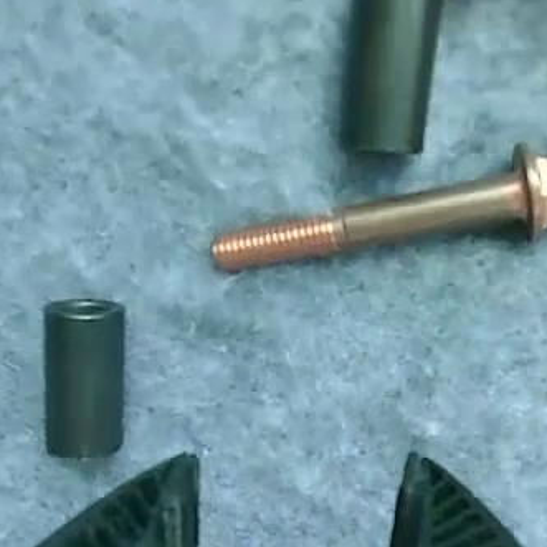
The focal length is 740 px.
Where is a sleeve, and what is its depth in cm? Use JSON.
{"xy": [85, 377], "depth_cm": 16.6}
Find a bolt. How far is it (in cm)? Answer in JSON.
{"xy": [394, 222], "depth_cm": 15.6}
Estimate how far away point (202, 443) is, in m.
0.18
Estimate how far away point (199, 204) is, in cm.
16.8
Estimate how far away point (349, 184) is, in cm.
16.3
